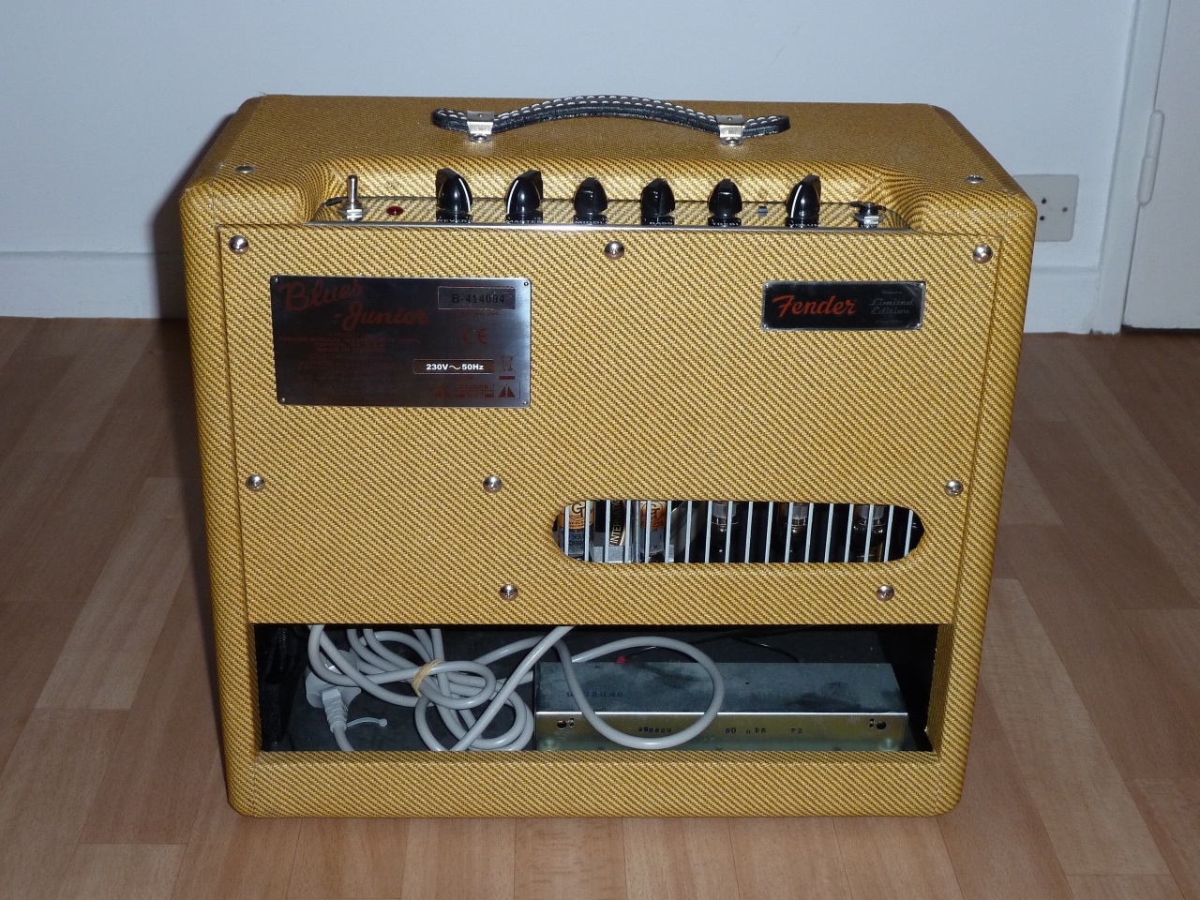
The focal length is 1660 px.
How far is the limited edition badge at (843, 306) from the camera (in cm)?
89.8
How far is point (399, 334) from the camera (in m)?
0.898
